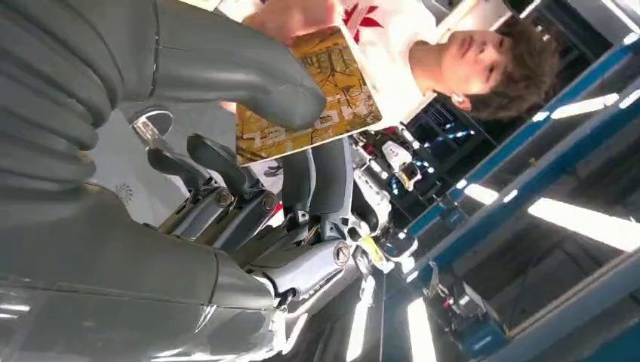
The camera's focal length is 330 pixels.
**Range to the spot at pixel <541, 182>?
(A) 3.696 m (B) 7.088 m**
A

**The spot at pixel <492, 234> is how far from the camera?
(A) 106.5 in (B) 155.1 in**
B

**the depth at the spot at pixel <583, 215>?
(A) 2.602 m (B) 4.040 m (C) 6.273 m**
A

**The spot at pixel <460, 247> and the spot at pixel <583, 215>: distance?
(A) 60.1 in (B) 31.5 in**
A

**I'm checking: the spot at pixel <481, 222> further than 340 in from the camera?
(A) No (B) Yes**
A

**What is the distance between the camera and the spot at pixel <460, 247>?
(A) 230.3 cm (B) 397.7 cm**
B

